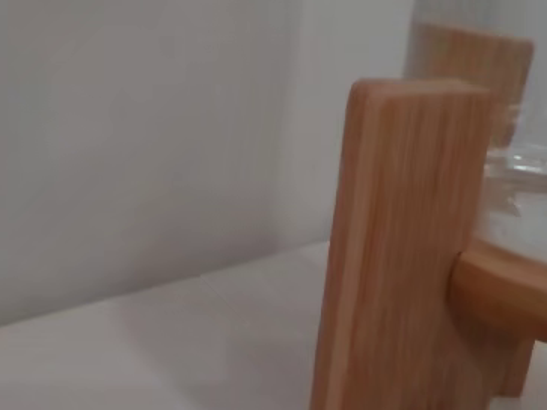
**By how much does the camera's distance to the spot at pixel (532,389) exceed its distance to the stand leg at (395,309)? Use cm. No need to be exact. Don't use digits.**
Sixteen centimetres.

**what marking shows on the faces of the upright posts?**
straight lengthwise grain lines

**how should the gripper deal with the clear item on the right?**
Approach slowly and grip gently, since it looks like glass or clear plastic and could crack or slip.

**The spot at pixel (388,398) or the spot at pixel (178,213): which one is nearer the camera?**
The spot at pixel (388,398).

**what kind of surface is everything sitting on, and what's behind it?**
A plain whitish flat surface with a pale grey wall behind it.

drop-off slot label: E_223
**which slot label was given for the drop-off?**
E_223

